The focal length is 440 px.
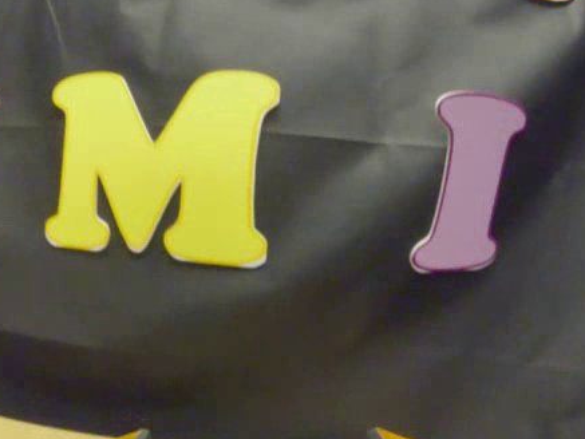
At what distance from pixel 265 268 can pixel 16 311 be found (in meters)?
0.406

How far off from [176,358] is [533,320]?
59.1 centimetres

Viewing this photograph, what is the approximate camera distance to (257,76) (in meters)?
0.612

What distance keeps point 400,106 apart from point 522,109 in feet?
0.685

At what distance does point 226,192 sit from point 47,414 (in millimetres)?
521

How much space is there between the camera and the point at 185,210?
0.611 meters

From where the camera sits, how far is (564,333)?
652 mm

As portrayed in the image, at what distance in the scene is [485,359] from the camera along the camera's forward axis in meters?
0.653

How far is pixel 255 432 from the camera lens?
24.91 inches

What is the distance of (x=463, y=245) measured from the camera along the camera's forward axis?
0.641m

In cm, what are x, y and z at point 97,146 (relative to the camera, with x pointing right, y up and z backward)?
(-28.3, 13.1, -60.0)

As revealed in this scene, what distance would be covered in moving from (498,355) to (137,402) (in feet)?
1.984

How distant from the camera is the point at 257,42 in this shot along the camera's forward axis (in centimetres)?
61.1

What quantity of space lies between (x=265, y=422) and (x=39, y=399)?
1.276 ft

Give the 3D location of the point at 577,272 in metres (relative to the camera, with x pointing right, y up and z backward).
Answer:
(0.499, -0.082, -0.648)

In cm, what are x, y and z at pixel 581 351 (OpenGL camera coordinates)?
(54.5, -24.8, -65.4)

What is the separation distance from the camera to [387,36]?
0.620 m

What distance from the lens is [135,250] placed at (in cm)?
60.7
